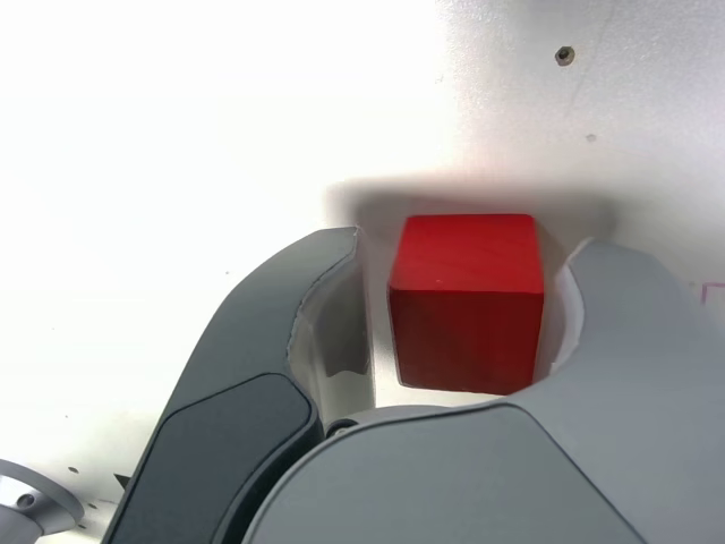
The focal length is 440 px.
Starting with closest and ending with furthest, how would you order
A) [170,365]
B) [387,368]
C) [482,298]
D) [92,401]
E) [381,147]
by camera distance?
[482,298]
[381,147]
[387,368]
[170,365]
[92,401]

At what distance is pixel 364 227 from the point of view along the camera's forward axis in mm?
156

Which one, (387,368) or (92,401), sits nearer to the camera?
(387,368)

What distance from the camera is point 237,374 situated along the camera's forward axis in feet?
0.250

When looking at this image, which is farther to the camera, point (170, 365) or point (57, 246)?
point (170, 365)

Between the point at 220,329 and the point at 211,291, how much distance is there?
0.368ft

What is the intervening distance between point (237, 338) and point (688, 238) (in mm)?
134

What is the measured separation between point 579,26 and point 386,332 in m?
0.121

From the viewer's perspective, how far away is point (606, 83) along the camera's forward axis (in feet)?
0.371

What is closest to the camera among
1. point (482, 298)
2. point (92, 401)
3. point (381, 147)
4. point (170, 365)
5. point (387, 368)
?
point (482, 298)

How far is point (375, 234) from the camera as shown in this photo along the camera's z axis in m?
0.156

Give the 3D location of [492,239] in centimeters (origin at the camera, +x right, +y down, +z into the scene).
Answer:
(3.8, -1.0, 12.7)

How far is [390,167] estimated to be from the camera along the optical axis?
140mm

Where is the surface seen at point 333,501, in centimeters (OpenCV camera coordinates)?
(-0.3, 2.8, 5.3)

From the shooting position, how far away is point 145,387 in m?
0.253

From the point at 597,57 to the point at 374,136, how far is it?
0.062 meters

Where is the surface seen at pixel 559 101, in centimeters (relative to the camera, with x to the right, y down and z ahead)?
(5.4, -4.6, 11.8)

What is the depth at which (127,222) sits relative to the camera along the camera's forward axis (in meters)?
0.179

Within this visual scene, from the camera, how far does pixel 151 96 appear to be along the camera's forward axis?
0.144m

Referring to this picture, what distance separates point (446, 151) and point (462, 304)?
0.049 meters

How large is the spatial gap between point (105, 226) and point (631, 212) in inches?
7.65

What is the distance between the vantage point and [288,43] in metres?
0.125

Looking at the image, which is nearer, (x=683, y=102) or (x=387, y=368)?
(x=683, y=102)
